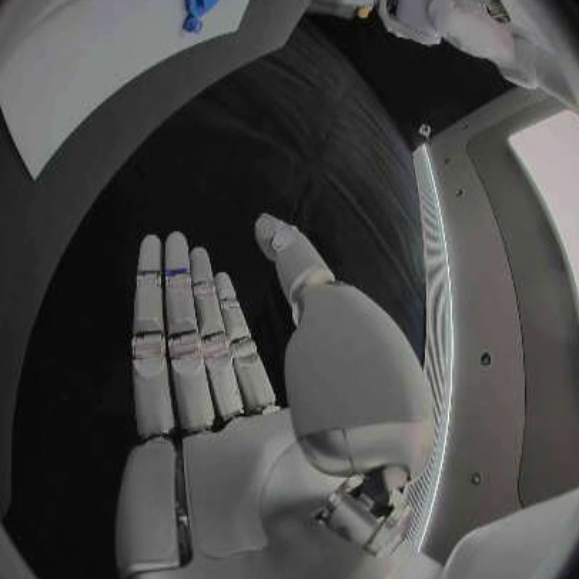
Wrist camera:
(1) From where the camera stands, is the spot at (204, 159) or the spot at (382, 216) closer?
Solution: Going with the spot at (204, 159).
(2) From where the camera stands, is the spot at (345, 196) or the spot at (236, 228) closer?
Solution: Going with the spot at (236, 228).
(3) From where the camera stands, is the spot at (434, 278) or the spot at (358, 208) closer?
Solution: Going with the spot at (358, 208).
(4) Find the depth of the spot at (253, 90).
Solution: It's 0.780 m away.
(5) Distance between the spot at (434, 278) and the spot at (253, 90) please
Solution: Estimated: 1.550 m.
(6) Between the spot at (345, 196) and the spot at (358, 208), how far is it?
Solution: 0.096 m
